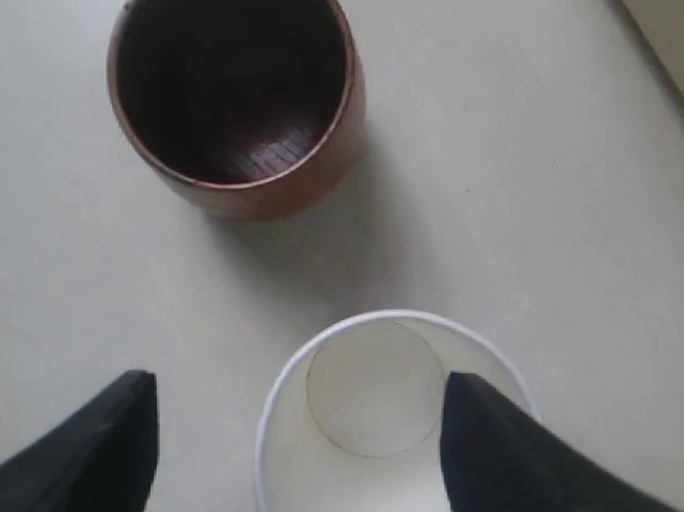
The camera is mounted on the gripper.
[request] What forward distance along the gripper's axis separates the fingertips from the white paper cup near 390,471? Round it.
[reply] 0.07 m
[request] How far apart are the fingertips and the dark brown wooden cup near 232,106? Round it.
[reply] 0.13 m
[request] which direction should the robot hand go, and how much, to face the white paper cup near 390,471 straight on
Round it.
[reply] right by 0.03 m / down by 0.07 m
